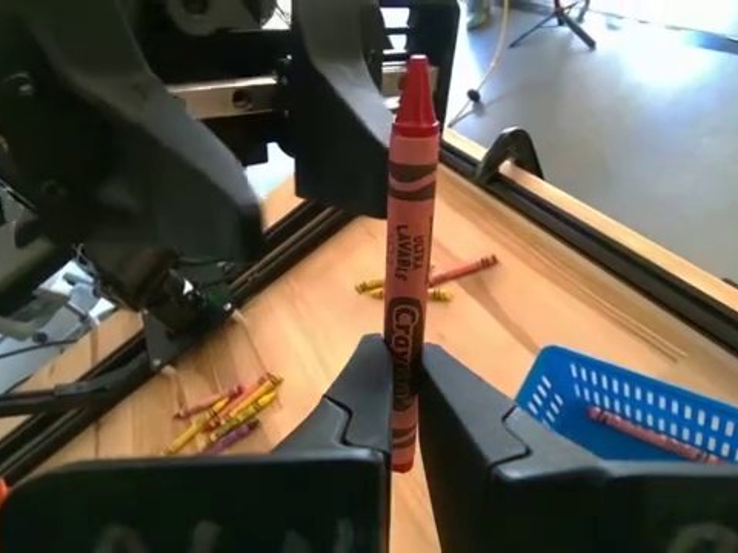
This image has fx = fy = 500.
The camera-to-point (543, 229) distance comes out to 48 centimetres.
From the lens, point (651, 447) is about 33 centimetres away.
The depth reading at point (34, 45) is 11 centimetres.
